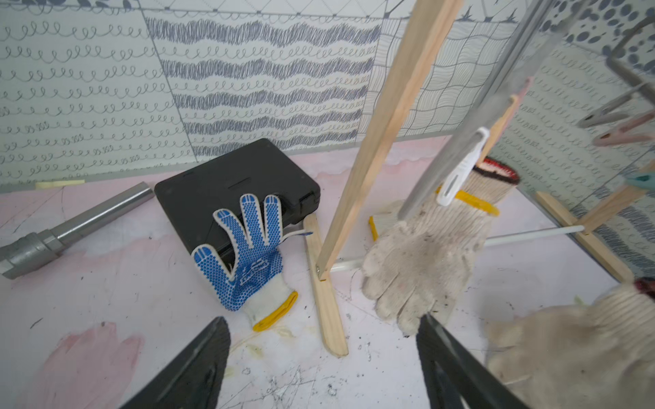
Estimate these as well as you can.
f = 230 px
Query: Robot, is the blue-dotted glove at pixel (244,255) under 4.7 inches from your finger tips?
Result: no
